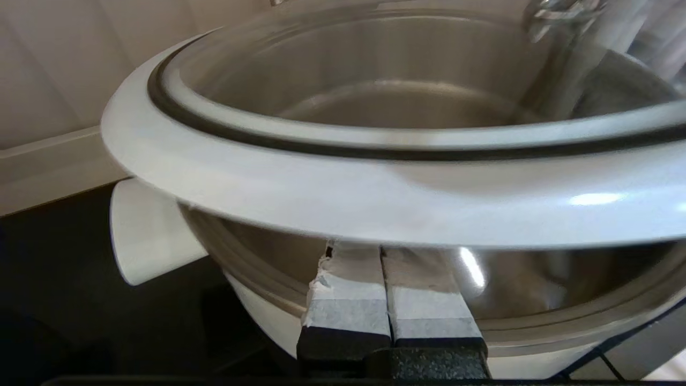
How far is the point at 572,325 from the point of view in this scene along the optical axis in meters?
0.125

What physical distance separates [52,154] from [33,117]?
0.127ft

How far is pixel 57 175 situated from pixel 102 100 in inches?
3.63

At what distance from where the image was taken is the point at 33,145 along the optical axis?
36.2 cm

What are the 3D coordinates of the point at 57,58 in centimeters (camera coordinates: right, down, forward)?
(-27.3, -13.4, 33.1)

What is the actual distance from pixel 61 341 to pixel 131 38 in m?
0.280

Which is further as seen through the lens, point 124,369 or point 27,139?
point 27,139

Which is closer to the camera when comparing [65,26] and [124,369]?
[124,369]

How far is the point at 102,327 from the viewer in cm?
25.2

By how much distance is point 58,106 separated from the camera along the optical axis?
0.354 metres

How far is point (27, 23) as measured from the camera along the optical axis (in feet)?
1.006

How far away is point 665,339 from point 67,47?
55.1 cm

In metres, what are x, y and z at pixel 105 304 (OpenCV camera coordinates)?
(-0.182, 0.081, 0.265)

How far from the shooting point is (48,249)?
0.303 m

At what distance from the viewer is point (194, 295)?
26.6 centimetres

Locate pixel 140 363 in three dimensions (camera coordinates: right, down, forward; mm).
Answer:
(-138, 112, 235)

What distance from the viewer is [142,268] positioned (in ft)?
0.635

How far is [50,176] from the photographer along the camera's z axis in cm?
36.4

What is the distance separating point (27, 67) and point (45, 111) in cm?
4.4

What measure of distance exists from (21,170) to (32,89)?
8.6 cm

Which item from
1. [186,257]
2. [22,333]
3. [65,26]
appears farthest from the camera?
[65,26]

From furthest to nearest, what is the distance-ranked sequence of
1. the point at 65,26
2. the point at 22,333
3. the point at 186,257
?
1. the point at 65,26
2. the point at 22,333
3. the point at 186,257

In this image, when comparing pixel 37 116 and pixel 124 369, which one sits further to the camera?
pixel 37 116
